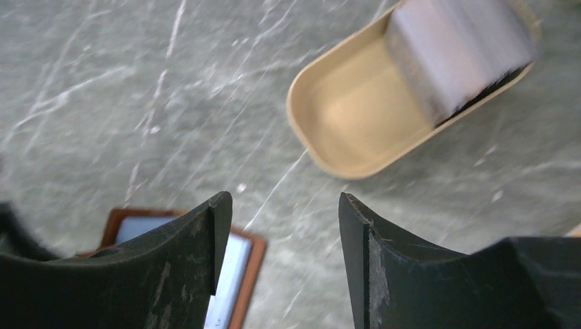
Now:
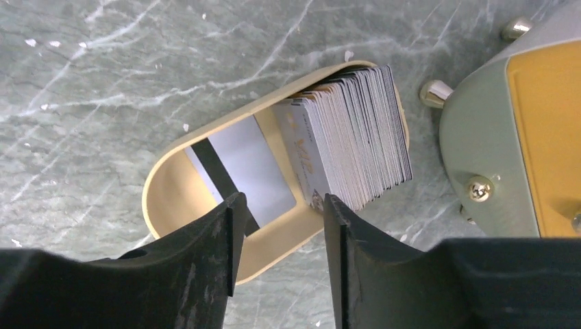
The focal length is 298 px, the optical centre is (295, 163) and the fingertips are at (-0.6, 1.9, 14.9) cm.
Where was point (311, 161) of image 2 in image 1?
[416, 65]
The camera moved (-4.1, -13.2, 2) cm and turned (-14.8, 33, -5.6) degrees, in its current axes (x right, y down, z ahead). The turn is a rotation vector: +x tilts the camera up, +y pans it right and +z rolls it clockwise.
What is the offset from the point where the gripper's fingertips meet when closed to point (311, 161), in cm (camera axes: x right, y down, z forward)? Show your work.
In image 1: (416, 65)
Lens distortion: small
Corrected for the turn = (416, 65) rotated by (14.8, -33, 5.6) degrees = (254, -16)
Shift in y = -16 - 161 = -177 px
Pixels from centre = -16 - 163 = -179 px
Depth = (focal length * move down - pixels from centre * move ahead) / shift = (298 * (-13.2) - (-179) * 2) / (-177) = (-3933.6 - (-358)) / (-177) = -3575.6 / (-177) = 20.2 cm
Right of the camera = (x - centre x) * depth / focal length = (311 - 295) * 20.2 / 298 = 1.1 cm
Down from the camera = (y - centre y) * depth / focal length = (161 - 163) * 20.2 / 298 = -0.1 cm
From the fingertips = (right, down, depth) - fingertips = (1.1, -0.1, 20.2) - (-0.6, 1.9, 14.9) = (1.7, -2.0, 5.3) cm
Between the fingers? no
